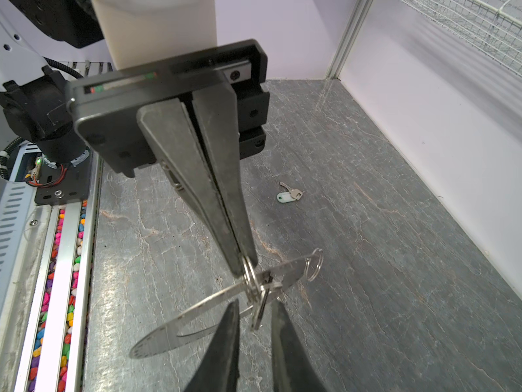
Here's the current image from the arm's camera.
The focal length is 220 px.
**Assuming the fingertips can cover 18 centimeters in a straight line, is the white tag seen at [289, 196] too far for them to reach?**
Yes.

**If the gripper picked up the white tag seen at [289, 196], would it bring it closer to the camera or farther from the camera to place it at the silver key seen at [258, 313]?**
Closer.

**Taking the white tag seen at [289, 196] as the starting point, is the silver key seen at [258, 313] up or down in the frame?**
Down.

